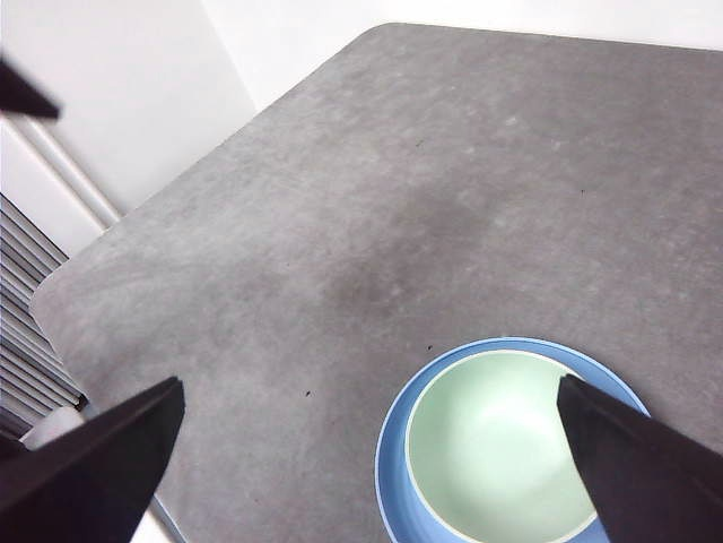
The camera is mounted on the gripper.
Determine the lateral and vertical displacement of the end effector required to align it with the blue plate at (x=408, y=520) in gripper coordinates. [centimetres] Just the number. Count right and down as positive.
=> [+2.7, +23.0]
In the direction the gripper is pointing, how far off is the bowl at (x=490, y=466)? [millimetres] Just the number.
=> 201
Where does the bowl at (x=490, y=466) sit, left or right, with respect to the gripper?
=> right
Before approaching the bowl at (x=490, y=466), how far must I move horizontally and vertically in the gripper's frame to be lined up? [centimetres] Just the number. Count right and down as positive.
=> [+9.0, +20.5]
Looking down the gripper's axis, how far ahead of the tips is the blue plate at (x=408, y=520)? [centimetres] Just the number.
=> 17.5
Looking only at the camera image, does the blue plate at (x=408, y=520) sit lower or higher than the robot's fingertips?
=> lower
